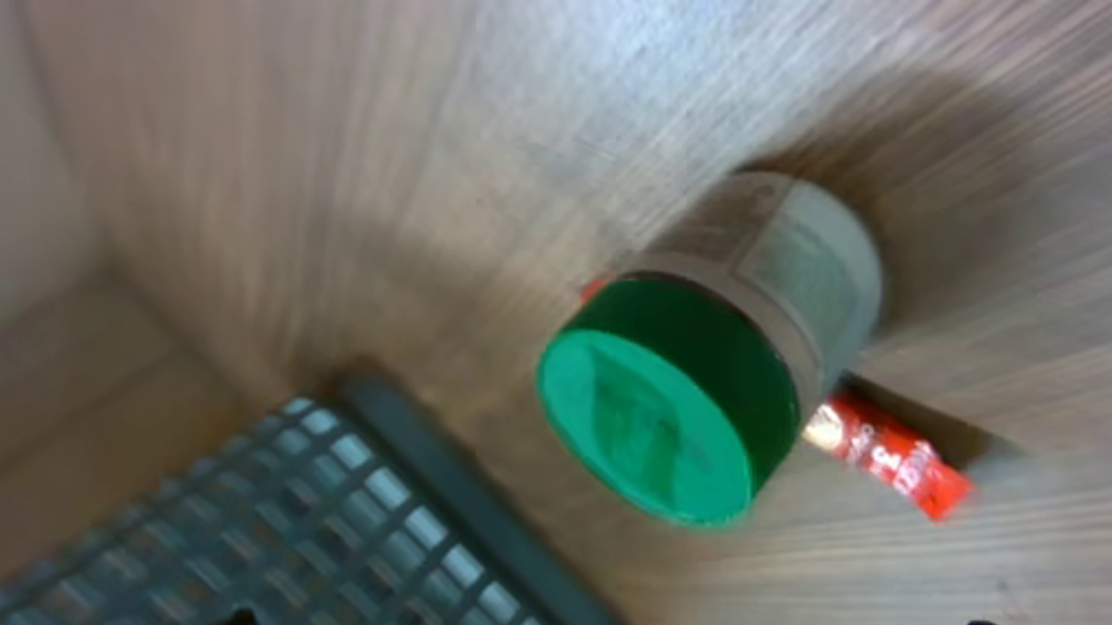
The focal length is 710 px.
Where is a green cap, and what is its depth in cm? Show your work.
Position in the image: (667, 391)
Edge pixels: (583, 308), (760, 485)
Span in pixels = sqrt((760 - 583)**2 + (485 - 308)**2) = 250 px
True span ~ 5.8 cm
Distance from the camera = focal length * true span / span in pixels = 710 * 5.8 / 250 = 16.5 cm
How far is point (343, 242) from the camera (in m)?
0.40
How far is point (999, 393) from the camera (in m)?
0.21
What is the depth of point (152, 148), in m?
0.48
